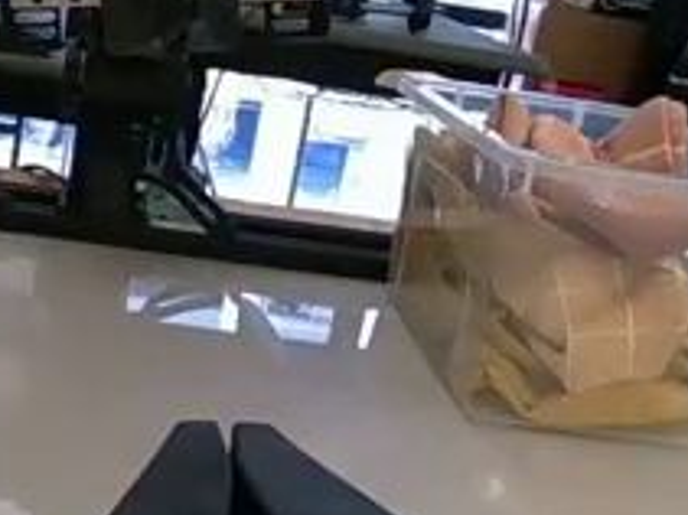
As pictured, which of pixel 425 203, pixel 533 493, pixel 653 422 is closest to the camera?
pixel 533 493

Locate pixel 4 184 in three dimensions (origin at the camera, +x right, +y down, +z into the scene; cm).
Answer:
(-25.2, -5.5, 76.4)

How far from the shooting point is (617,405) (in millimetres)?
607

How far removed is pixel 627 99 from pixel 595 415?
77.52 inches

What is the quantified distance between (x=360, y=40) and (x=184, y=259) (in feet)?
1.378

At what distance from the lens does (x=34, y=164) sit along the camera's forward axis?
2.612ft

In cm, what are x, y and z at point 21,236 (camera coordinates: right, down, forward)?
(-22.7, -1.5, 72.3)

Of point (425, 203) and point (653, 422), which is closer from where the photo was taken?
point (653, 422)

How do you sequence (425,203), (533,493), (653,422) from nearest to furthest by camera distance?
1. (533,493)
2. (653,422)
3. (425,203)

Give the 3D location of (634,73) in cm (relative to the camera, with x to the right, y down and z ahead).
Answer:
(60.3, -39.4, 245.7)

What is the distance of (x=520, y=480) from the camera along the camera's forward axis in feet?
1.781

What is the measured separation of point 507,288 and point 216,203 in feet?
0.896

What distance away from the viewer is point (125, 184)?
74.5cm

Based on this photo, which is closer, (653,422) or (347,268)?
(653,422)

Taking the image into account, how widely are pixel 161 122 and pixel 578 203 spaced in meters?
0.313

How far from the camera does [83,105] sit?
71.8 centimetres

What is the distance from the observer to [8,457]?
1.455 feet

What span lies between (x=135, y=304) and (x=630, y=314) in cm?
28.0

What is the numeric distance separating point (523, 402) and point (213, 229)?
0.880ft

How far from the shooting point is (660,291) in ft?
1.919

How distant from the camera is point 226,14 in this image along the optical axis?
0.587 metres

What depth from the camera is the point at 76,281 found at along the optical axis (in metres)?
0.664
